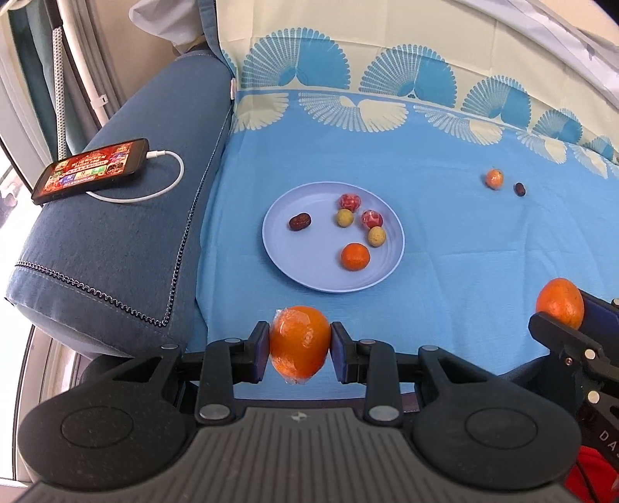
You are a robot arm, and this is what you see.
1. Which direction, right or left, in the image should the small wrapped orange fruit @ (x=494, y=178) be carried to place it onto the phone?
left
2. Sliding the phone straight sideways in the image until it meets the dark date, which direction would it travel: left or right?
right
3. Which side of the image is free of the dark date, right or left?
left
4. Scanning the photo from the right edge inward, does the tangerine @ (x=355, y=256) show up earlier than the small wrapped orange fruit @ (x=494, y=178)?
no
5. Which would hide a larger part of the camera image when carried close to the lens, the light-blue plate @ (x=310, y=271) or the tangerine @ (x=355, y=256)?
the light-blue plate
